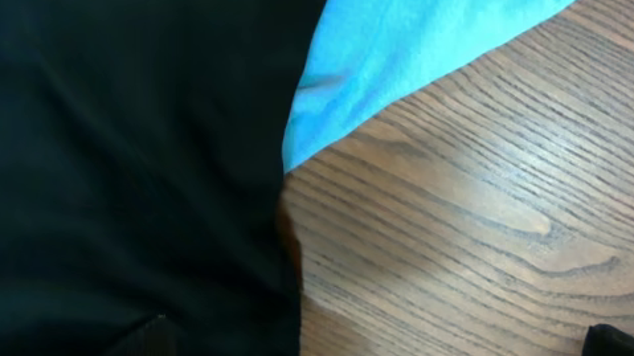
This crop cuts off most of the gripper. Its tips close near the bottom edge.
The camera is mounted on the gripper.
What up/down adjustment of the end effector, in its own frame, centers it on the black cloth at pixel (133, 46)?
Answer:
45 mm up
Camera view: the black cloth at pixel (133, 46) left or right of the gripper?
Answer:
left
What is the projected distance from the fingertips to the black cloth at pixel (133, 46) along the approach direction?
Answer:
128 mm
